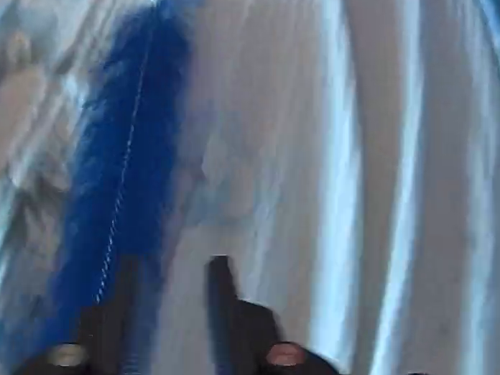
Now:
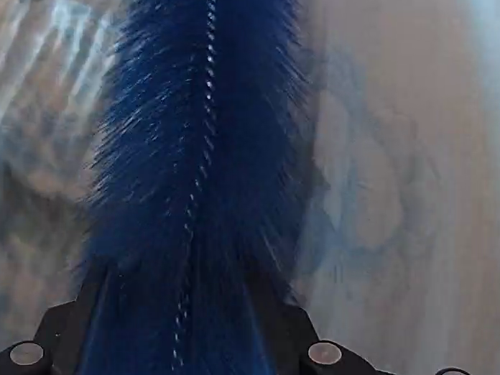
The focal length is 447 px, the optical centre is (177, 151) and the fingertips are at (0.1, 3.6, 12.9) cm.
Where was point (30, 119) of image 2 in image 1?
[53, 148]
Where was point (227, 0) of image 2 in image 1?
[150, 89]
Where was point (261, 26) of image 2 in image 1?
[172, 100]
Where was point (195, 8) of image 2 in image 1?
[129, 94]
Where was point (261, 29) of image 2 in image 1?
[173, 102]
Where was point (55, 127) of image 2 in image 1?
[67, 153]
